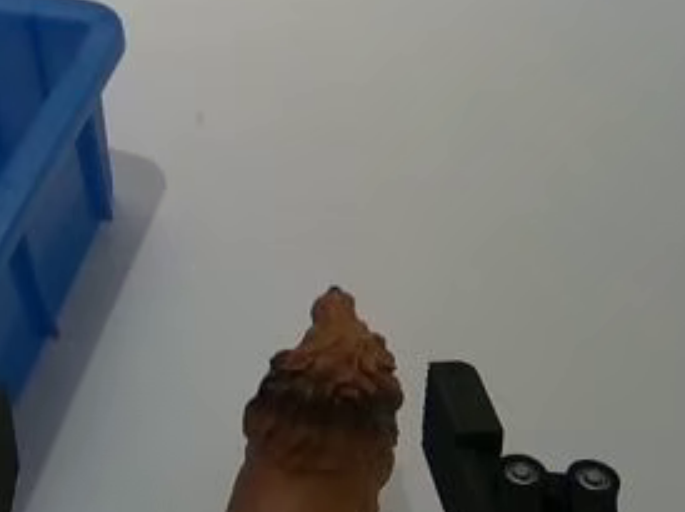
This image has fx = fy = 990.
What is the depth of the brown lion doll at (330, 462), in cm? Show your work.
Real span ≈ 3.2 cm
Edges: (246, 441), (389, 478)
Span in pixels = sqrt((389 - 246)^2 + (478 - 441)^2) = 148 px
Depth = focal length * real span / span in pixels = 990 * 3.2 / 148 = 21.4 cm
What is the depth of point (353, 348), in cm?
20.6
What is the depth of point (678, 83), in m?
0.36
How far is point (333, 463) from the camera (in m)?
0.20
